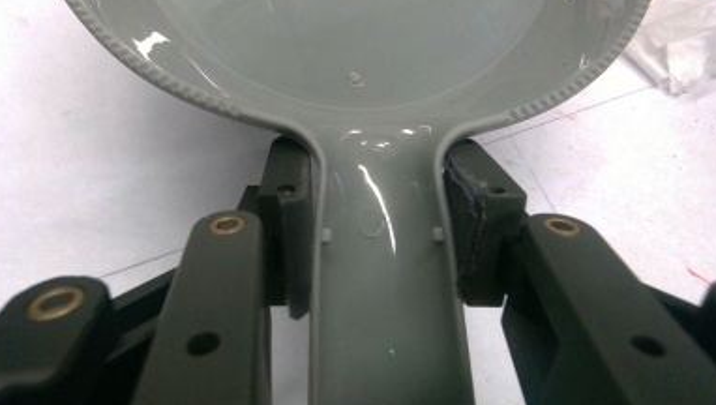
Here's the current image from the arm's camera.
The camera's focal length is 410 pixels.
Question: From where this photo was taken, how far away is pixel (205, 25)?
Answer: Its depth is about 12.2 centimetres.

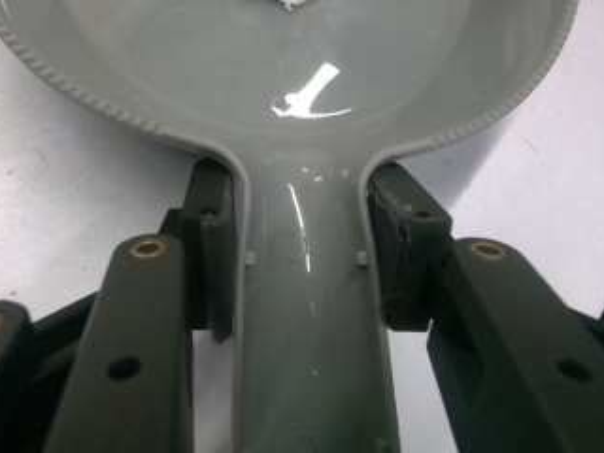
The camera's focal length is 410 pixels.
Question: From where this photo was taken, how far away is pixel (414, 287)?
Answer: Its depth is about 8.2 centimetres.

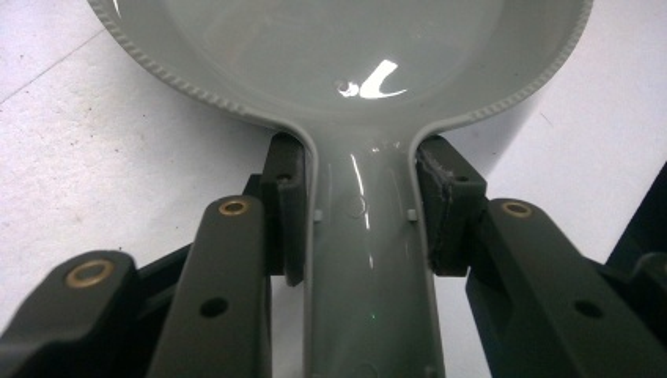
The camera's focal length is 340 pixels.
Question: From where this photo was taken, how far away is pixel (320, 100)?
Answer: Its depth is about 12.0 centimetres.

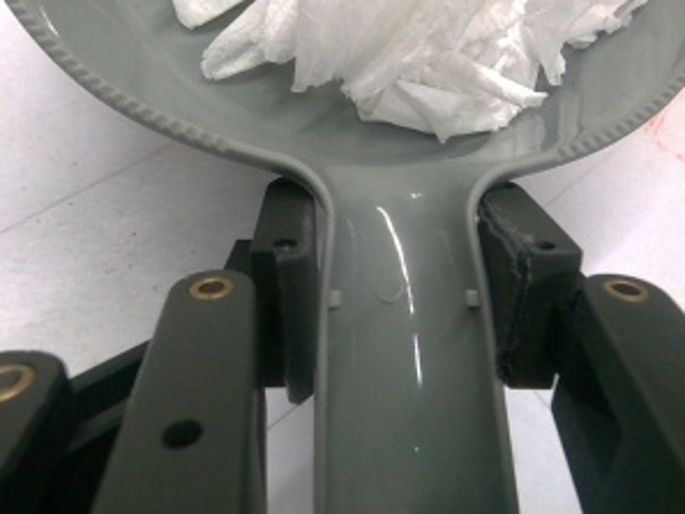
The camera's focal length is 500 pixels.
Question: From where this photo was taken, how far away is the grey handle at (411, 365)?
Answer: Its depth is about 8.0 centimetres.

